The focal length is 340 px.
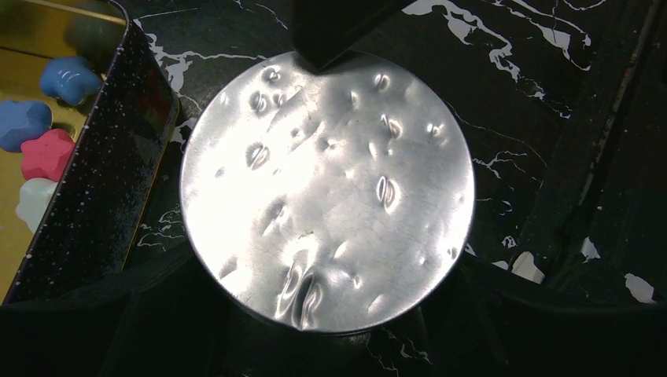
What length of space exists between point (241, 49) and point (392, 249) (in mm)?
145

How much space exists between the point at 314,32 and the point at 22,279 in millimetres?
100

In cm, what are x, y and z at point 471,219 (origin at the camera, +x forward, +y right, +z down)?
(8.7, 3.7, 0.7)

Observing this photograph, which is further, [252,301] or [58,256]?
[58,256]

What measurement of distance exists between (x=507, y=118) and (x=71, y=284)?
0.210 metres

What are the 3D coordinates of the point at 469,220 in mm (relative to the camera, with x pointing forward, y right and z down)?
(87, 37, 7)

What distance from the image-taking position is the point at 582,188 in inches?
7.23

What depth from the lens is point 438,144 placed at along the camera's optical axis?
0.304ft

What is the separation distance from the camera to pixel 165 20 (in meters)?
0.181

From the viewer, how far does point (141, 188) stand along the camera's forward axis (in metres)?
0.144

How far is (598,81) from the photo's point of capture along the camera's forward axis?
0.658ft

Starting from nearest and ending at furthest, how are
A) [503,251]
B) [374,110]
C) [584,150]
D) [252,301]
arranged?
[252,301]
[374,110]
[503,251]
[584,150]

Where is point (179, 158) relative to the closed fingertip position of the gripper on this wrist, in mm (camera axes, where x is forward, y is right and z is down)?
(10, -67, -34)

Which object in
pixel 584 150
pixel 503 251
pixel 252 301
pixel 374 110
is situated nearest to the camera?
pixel 252 301

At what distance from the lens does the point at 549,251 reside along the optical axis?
0.174 meters

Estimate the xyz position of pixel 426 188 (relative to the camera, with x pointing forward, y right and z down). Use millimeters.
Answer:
(90, 26, -1)

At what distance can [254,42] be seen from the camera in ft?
0.599

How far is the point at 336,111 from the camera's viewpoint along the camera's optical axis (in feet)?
0.312

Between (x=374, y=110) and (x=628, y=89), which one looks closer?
(x=374, y=110)

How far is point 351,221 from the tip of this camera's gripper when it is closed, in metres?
0.063

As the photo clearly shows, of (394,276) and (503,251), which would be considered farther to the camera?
(503,251)

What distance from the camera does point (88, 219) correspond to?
112 millimetres

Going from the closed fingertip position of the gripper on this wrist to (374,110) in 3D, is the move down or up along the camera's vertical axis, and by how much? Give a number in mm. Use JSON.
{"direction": "up", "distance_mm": 41}

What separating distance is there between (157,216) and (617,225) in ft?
0.756

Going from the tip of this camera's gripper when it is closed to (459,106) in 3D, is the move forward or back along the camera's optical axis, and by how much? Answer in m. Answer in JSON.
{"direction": "forward", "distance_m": 0.035}

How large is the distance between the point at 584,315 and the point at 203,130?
0.089m

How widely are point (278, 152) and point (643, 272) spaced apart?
0.197 m
